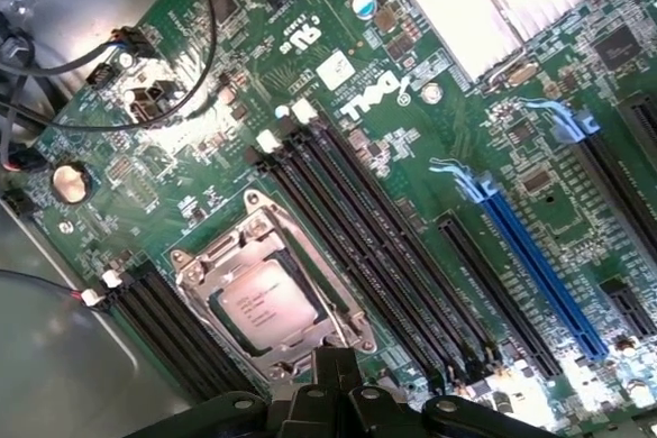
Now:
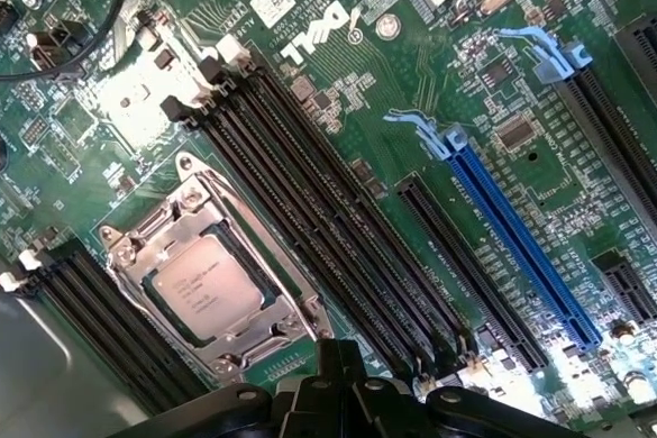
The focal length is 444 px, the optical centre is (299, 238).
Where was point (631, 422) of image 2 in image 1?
[634, 424]
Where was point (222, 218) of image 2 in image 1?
[284, 246]
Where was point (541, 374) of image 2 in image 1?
[555, 382]
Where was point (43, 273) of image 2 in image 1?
[121, 290]
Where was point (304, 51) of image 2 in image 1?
[361, 109]
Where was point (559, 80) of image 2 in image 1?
[573, 142]
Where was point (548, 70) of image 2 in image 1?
[563, 133]
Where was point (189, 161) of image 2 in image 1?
[255, 196]
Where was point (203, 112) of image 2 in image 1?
[275, 159]
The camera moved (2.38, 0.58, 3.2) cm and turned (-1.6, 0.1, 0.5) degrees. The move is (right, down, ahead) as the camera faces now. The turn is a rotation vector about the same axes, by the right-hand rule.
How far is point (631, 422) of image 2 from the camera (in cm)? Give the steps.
Match in image 1: (634, 424)
Lens distortion: small
With the camera's turn undone = (634, 424) rotated by (1.6, -0.1, -0.5) degrees = (631, 406)
Parallax in y = 406 - 422 = -16 px
Pixels from centre = 406 - 238 = 168 px
Depth = (focal length * move down - pixels from centre * move ahead) / parallax = (444 * 0.58 - 168 * 3.2) / (-16) = (257.52 - 537.6) / (-16) = -280.08 / (-16) = 17.5 cm
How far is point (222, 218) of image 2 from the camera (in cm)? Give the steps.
Match in image 1: (284, 246)
Lens distortion: small
With the camera's turn undone = (284, 246) rotated by (1.6, -0.1, -0.5) degrees = (283, 234)
Parallax in x = 283 - 222 = 61 px
Pixels from centre = 283 - 299 = -16 px
Depth = (focal length * move right - pixels from centre * move ahead) / parallax = (444 * 2.38 - (-16) * 3.2) / 61 = (1056.72 - (-51.2)) / 61 = 1107.92 / 61 = 18.2 cm
